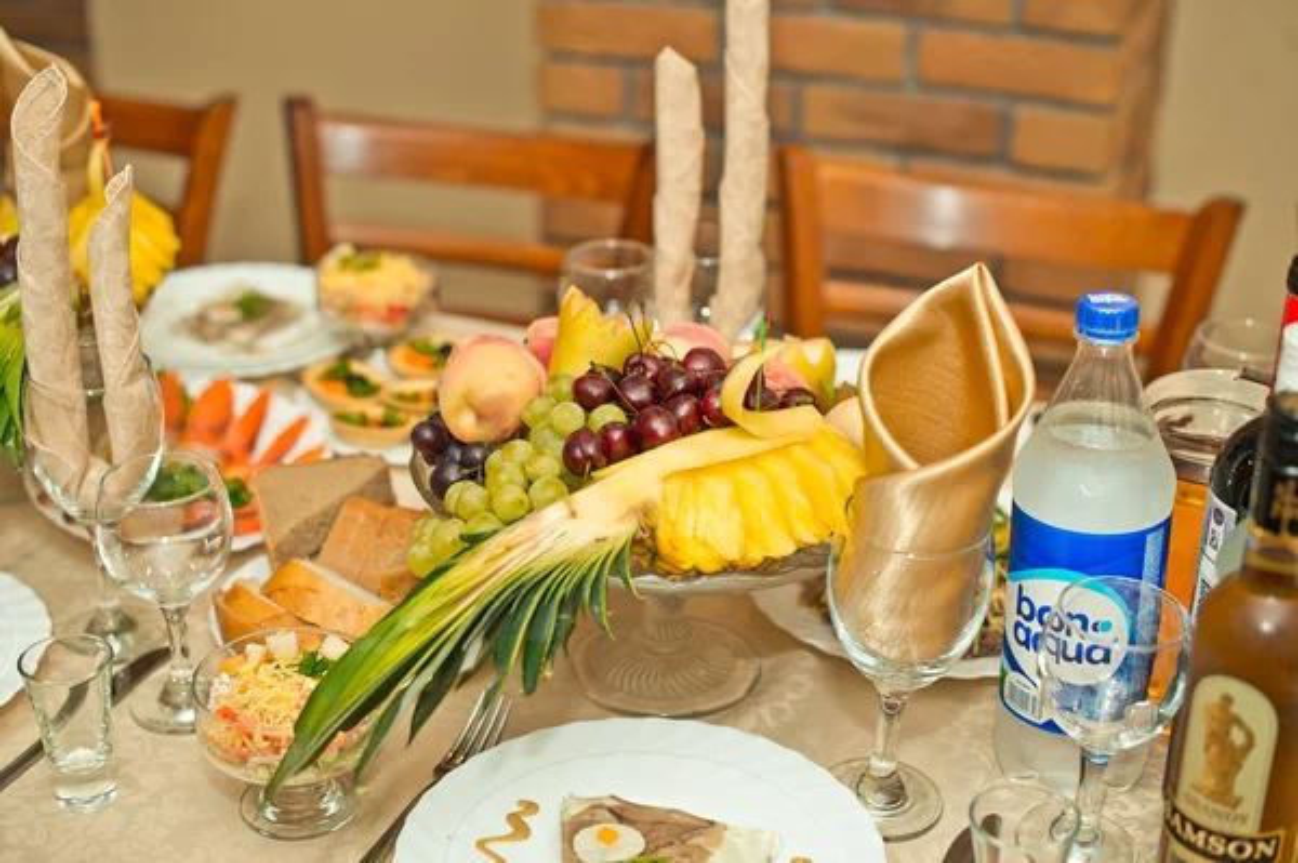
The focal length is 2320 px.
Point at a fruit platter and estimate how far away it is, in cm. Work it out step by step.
Pixel: (600, 509)
Edge pixels: (271, 781), (833, 366)
Apparent span = √((833 - 271)² + (781 - 366)²) = 699 px
Actual span ≈ 42.4 cm
Depth = focal length × actual span / apparent span = 2320 × 42.4 / 699 = 140.7 cm
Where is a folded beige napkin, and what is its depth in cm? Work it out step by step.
Pixel: (50, 293)
Edge pixels: (37, 76), (81, 505)
Apparent span = √((81 - 37)² + (505 - 76)²) = 431 px
Actual span ≈ 28.7 cm
Depth = focal length × actual span / apparent span = 2320 × 28.7 / 431 = 154.5 cm
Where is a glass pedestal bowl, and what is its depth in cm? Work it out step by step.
Pixel: (671, 639)
Edge pixels: (425, 500), (753, 652)
Apparent span = √((753 - 425)² + (652 - 500)²) = 362 px
Actual span ≈ 24.4 cm
Depth = focal length × actual span / apparent span = 2320 × 24.4 / 362 = 156.4 cm
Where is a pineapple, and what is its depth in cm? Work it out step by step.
Pixel: (578, 561)
Edge pixels: (267, 790), (838, 431)
Apparent span = √((838 - 267)² + (790 - 431)²) = 674 px
Actual span ≈ 39.7 cm
Depth = focal length × actual span / apparent span = 2320 × 39.7 / 674 = 136.7 cm
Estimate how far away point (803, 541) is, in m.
1.38
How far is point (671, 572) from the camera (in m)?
1.39
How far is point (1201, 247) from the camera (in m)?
2.07
